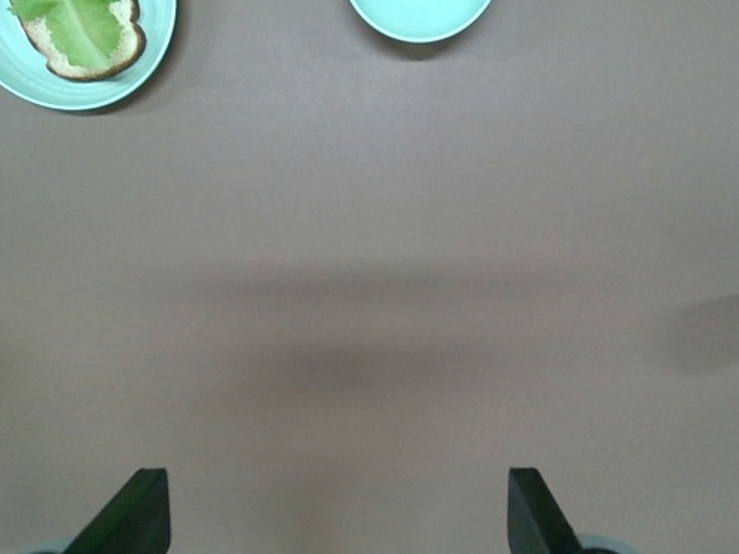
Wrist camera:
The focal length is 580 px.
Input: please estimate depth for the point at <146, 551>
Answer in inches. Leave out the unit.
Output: 5.4
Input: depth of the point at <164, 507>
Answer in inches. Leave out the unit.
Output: 5.9
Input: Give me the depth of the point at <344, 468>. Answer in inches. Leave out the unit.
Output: 24.6
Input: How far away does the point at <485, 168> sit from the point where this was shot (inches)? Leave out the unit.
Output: 21.8
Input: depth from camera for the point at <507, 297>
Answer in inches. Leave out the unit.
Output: 22.9
